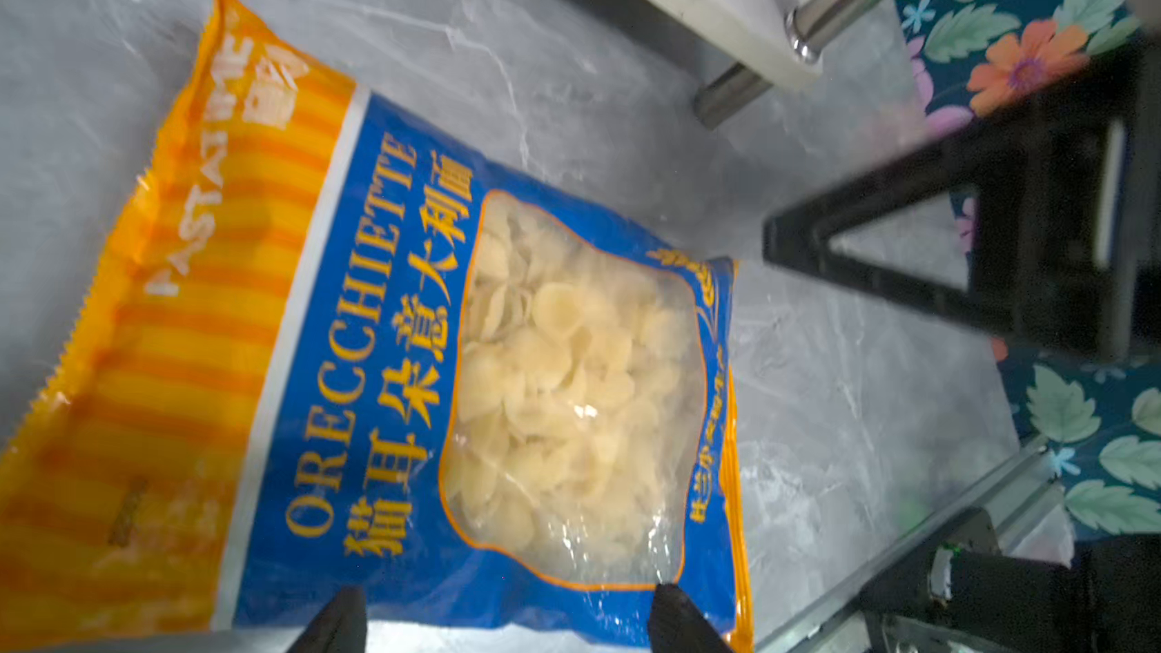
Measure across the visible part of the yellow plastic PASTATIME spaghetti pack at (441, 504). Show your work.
Actual size ≈ 27.2 cm
Edges: (74, 332), (749, 649)
Size in pixels = √((749 − 74)² + (649 − 332)²) = 746 px
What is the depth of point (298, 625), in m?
0.127
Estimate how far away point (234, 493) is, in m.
0.118
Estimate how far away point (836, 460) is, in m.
0.319
